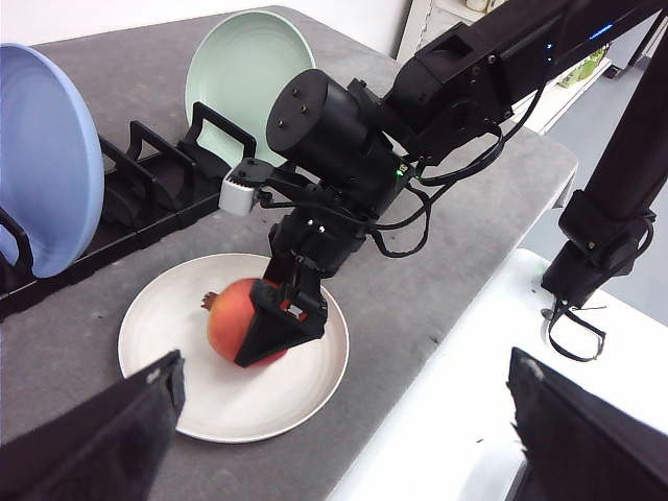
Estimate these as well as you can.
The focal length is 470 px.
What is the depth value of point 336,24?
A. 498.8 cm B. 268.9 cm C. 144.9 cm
C
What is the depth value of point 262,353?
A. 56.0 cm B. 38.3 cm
B
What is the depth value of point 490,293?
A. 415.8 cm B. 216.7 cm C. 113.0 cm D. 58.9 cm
D
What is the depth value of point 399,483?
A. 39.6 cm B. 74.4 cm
A
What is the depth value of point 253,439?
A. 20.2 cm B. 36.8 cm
B
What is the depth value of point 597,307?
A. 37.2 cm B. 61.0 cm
B
